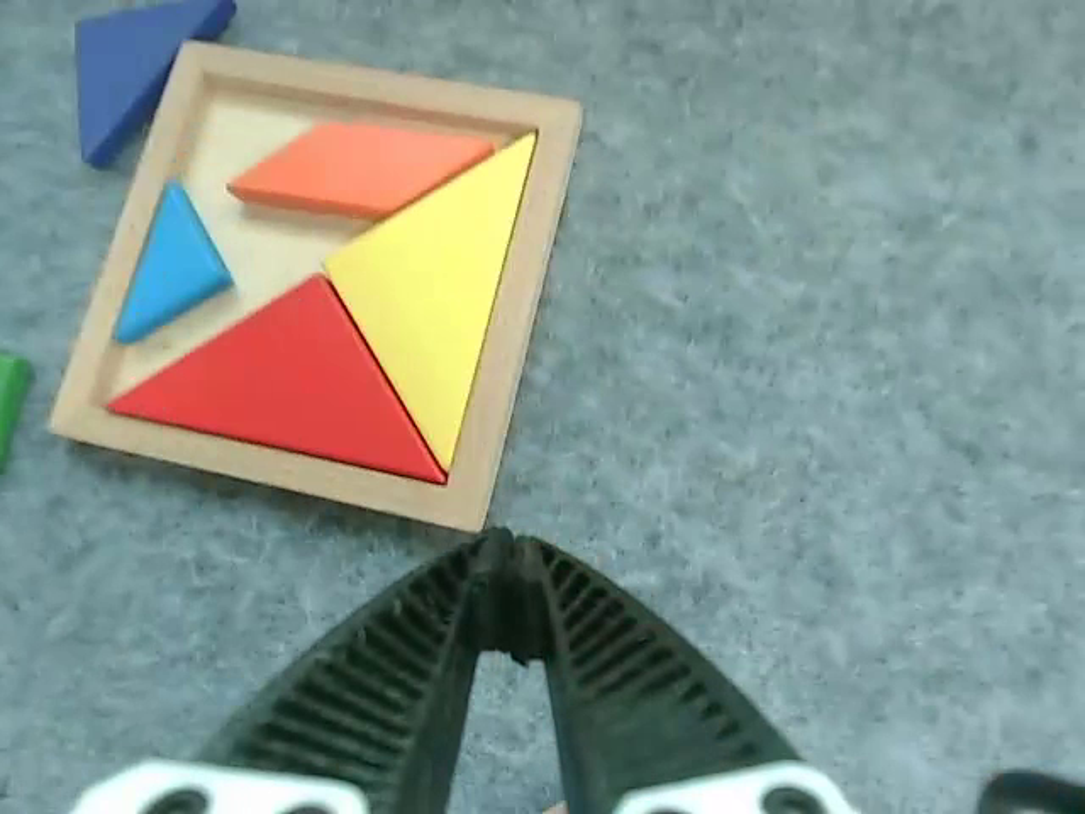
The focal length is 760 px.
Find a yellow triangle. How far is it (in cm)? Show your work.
Pixel: (416, 280)
Opposite edges: (326, 259), (492, 303)
Size in the image = sqrt((492 - 326)**2 + (303 - 259)**2) = 172 px
True size ~ 4.7 cm
Depth = focal length * true size / size in the image = 760 * 4.7 / 172 = 20.8 cm
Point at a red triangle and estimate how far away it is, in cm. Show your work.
Pixel: (292, 380)
Opposite edges: (276, 446), (313, 275)
Size in the image = sqrt((313 - 276)**2 + (446 - 275)**2) = 175 px
True size ~ 4.6 cm
Depth = focal length * true size / size in the image = 760 * 4.6 / 175 = 20.0 cm
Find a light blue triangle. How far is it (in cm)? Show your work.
Pixel: (182, 270)
Opposite edges: (141, 259), (224, 288)
Size in the image = sqrt((224 - 141)**2 + (288 - 259)**2) = 88 px
True size ~ 2.4 cm
Depth = focal length * true size / size in the image = 760 * 2.4 / 88 = 20.7 cm
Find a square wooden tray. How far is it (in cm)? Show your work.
Pixel: (234, 102)
Opposite edges: (267, 483), (363, 68)
Size in the image = sqrt((363 - 267)**2 + (483 - 68)**2) = 426 px
True size ~ 12.0 cm
Depth = focal length * true size / size in the image = 760 * 12.0 / 426 = 21.4 cm
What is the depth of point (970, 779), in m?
0.18
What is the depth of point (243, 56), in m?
0.22
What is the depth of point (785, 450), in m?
0.19
